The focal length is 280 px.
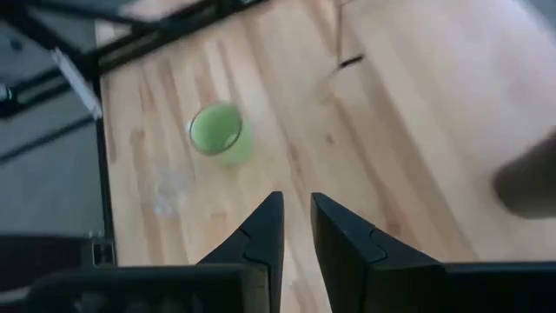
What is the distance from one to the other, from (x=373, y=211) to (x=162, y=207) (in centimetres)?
38.1

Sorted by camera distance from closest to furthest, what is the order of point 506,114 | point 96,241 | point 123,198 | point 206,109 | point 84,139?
point 506,114
point 206,109
point 96,241
point 123,198
point 84,139

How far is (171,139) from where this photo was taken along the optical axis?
1.901 ft

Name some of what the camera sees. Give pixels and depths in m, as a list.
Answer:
- green mug (218, 130): 0.467 m

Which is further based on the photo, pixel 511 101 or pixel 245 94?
pixel 245 94

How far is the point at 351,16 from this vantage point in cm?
39.8

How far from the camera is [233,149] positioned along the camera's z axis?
43.6 cm

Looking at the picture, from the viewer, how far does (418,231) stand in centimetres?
42.7

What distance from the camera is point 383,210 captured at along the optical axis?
44.7 cm

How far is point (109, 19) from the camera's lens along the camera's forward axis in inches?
21.98

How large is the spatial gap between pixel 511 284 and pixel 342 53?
568 millimetres

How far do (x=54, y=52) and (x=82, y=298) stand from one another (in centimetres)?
74.2

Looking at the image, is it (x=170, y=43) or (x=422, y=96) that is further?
(x=170, y=43)

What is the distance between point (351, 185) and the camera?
1.544 ft

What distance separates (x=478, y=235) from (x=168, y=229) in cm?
47.2

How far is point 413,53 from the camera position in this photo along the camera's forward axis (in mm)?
357

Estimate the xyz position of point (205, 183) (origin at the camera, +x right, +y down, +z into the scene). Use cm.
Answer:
(-13.3, 5.2, 53.2)

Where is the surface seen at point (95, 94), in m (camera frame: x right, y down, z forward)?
(-0.434, -0.148, 0.670)
